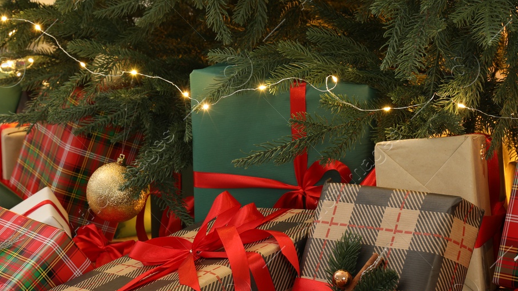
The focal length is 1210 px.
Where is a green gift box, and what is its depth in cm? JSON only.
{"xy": [262, 126], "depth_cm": 135.3}
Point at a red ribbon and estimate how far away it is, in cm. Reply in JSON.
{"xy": [184, 265], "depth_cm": 122.4}
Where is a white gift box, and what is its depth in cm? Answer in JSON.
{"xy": [26, 208], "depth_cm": 143.7}
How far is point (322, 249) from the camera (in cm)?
120.5
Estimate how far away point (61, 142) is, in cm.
154.6
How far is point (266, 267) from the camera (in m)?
1.222
